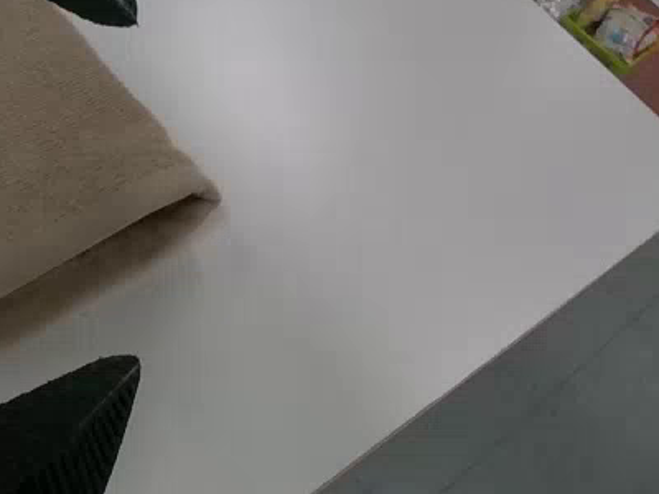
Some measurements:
How far back from the lens is the surface at (610, 201)? Answer in a sentence.
=> Its depth is about 38.8 cm.
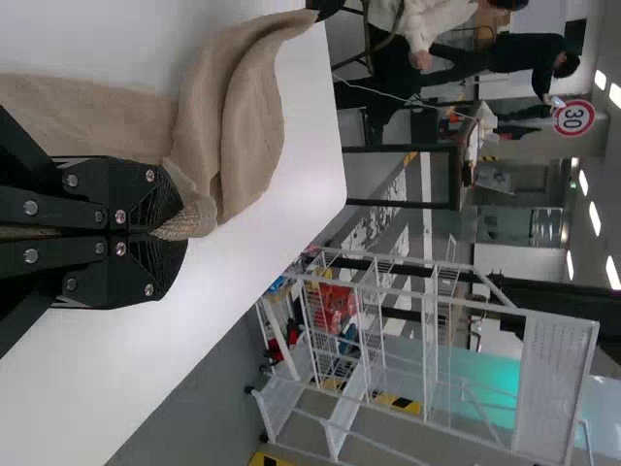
How far back from the lens is the towel at (248, 136)? Answer in a sentence.
=> Its depth is about 57.2 cm.
